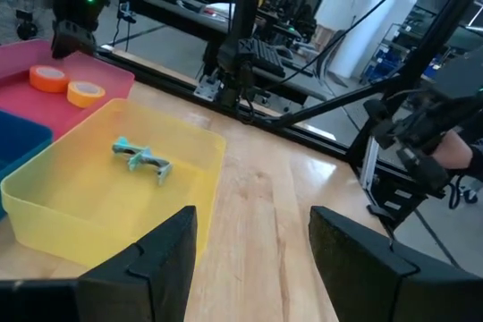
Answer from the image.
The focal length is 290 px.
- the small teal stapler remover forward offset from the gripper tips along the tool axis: 12 inches.
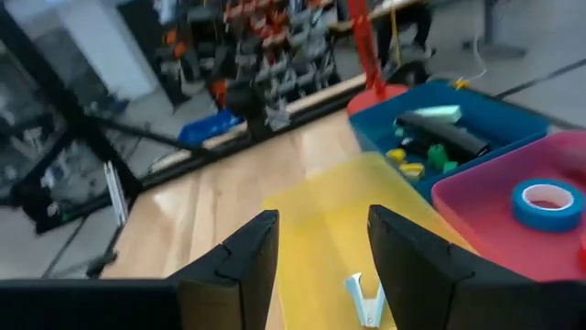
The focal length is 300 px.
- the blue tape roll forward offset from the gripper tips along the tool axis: 7 inches.
